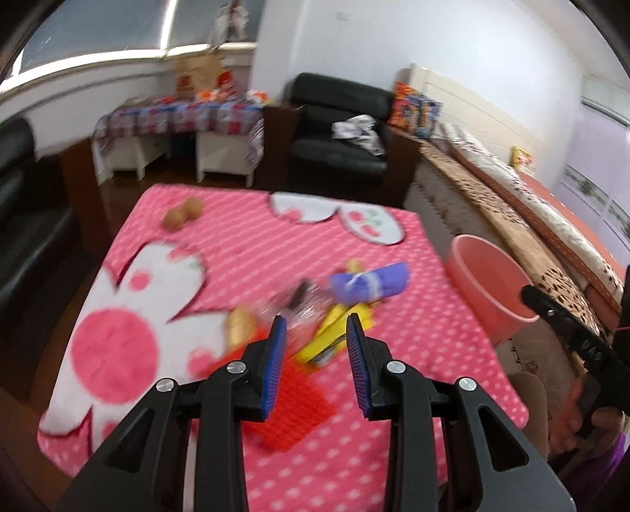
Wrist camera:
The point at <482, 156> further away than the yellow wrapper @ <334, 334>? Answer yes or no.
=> Yes
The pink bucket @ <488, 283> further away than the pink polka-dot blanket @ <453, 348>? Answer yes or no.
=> Yes
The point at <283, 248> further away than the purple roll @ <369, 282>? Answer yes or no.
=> Yes
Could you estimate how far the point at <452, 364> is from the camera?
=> 23.2 centimetres
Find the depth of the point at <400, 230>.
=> 42.7 centimetres
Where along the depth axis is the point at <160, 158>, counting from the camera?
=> 163.6 centimetres
